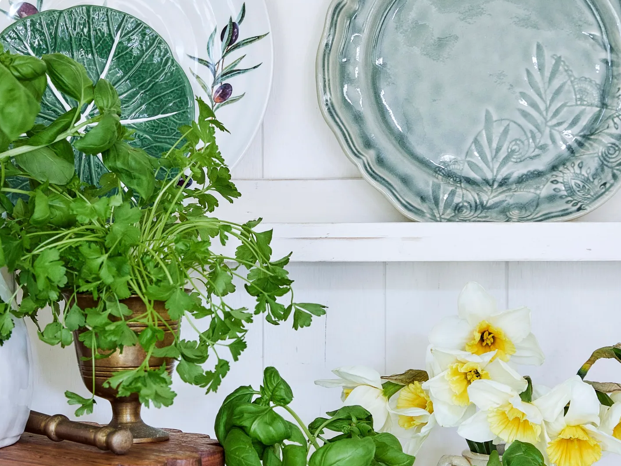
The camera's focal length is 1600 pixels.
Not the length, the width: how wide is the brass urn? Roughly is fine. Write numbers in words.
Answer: seven centimetres
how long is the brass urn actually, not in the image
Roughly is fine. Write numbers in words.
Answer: ten centimetres
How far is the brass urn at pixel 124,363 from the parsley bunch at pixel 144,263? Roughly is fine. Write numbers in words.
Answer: eight centimetres
